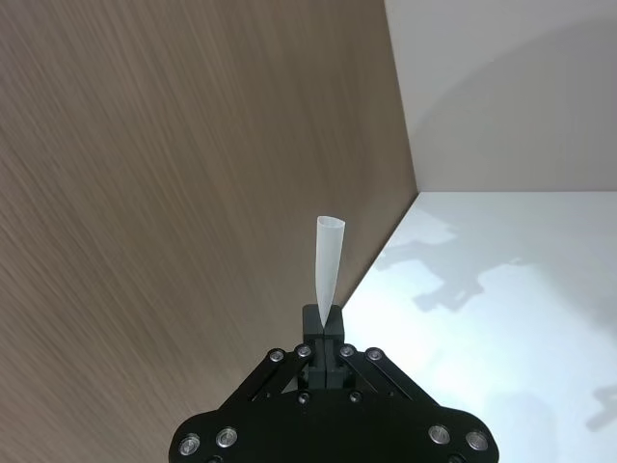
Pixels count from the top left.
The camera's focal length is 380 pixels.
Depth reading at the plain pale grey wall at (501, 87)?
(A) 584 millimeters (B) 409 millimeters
A
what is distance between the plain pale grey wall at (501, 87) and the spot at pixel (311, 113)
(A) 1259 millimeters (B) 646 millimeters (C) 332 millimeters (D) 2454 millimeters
C
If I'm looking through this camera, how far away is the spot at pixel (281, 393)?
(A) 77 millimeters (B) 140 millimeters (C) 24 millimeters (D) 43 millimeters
B
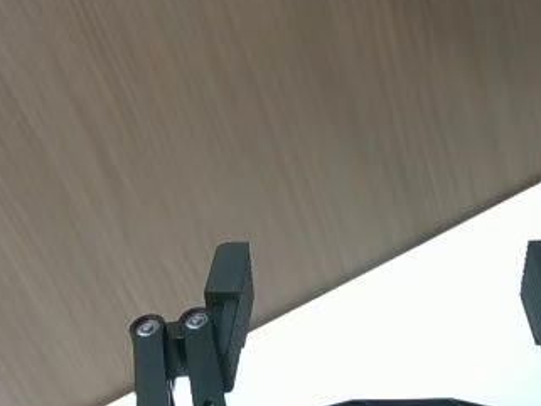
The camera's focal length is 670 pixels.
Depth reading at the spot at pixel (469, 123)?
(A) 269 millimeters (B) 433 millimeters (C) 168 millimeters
B
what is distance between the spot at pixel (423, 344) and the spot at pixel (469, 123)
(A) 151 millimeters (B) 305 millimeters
A
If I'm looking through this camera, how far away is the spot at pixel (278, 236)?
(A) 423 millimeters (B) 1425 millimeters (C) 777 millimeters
A
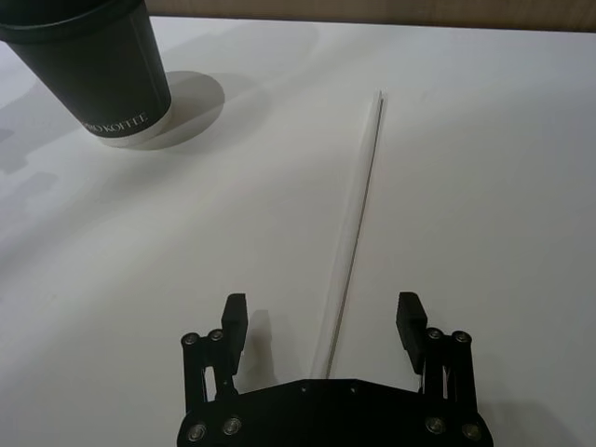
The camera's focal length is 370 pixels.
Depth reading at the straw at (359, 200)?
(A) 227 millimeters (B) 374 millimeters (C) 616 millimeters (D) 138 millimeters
A
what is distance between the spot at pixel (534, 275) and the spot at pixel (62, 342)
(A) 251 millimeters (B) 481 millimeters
A
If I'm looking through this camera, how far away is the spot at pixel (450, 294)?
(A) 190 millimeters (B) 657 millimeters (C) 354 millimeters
A
